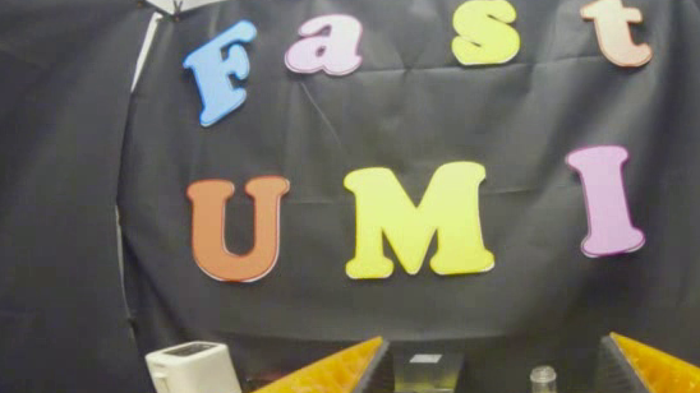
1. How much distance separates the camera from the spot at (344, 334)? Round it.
39 inches
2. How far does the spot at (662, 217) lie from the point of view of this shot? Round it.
32 inches
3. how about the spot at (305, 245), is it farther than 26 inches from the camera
yes
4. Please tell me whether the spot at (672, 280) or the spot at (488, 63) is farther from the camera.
the spot at (488, 63)
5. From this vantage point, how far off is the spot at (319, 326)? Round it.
40 inches
